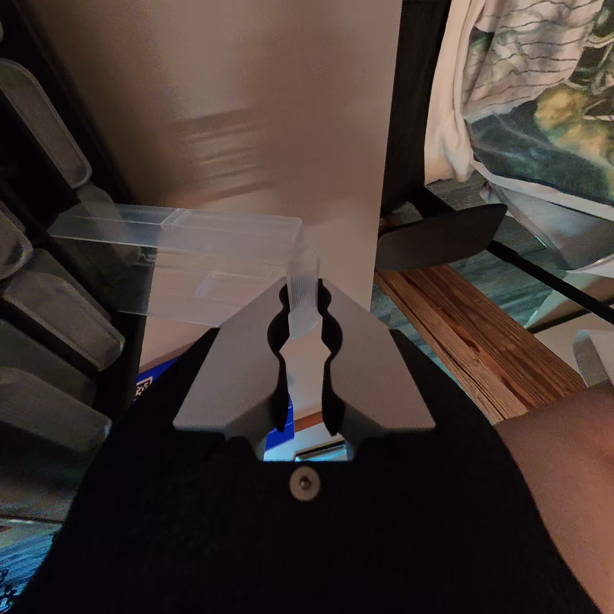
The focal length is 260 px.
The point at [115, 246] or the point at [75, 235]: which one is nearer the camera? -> the point at [75, 235]
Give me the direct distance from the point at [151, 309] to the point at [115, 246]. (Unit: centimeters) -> 4.7 centimeters
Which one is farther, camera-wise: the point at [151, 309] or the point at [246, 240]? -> the point at [151, 309]
